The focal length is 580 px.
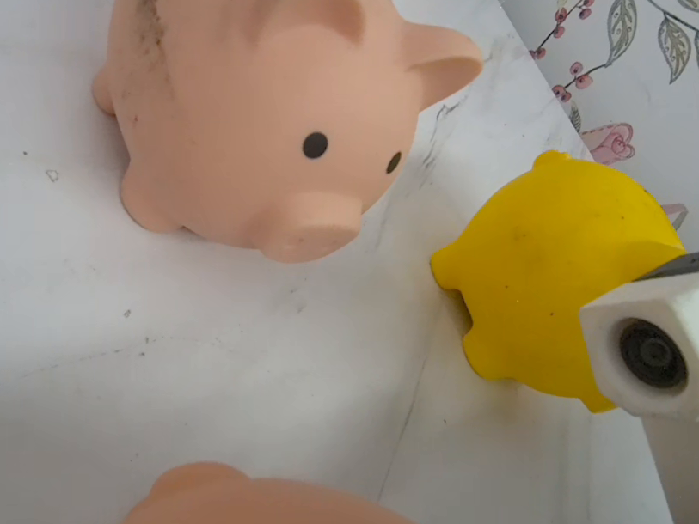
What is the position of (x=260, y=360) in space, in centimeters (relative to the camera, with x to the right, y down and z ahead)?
(-3.4, 3.4, 21.3)

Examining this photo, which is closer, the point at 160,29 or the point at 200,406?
the point at 160,29

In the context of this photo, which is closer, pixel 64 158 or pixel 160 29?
pixel 160 29

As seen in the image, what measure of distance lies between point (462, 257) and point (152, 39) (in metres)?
0.20

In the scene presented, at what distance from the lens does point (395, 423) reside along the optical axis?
251 mm

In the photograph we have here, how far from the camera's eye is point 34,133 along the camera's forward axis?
0.612 ft

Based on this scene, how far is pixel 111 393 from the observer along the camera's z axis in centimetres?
16.6

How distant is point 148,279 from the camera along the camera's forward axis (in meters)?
0.19

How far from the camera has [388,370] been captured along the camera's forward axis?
10.38 inches

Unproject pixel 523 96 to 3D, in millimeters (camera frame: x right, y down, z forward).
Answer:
(167, -154, 605)

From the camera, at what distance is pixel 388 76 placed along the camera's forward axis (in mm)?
173

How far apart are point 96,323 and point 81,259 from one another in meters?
0.02

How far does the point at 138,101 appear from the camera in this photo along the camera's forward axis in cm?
16.8

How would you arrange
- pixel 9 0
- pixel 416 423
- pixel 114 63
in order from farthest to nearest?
1. pixel 416 423
2. pixel 9 0
3. pixel 114 63

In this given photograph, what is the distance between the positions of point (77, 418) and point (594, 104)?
0.72 meters

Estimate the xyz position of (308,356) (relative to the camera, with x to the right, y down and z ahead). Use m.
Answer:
(-0.018, 0.036, 0.231)

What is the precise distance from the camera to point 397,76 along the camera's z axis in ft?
0.58

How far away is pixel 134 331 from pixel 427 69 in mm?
121

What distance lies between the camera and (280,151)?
160 millimetres

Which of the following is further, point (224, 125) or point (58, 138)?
point (58, 138)

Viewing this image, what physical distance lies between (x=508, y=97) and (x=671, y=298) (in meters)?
0.46

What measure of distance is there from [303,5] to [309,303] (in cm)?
12.8

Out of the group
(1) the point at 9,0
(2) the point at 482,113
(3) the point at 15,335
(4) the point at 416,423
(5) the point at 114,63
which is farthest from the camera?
(2) the point at 482,113
